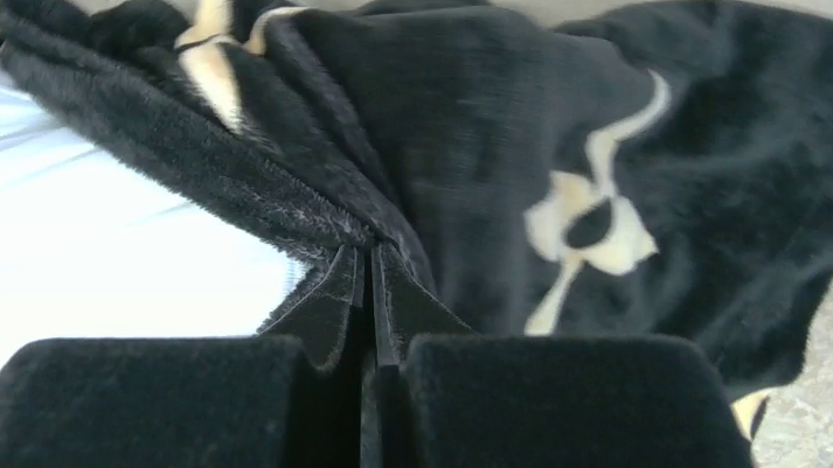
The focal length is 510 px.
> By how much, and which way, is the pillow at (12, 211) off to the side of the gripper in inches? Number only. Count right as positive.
-7.1
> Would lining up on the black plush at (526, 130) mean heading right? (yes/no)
Yes.
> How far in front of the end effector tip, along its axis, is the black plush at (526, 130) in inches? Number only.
3.2
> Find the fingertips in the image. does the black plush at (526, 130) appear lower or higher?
Higher.
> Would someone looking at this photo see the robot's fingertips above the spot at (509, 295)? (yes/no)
Yes.
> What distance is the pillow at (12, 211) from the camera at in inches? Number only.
9.9
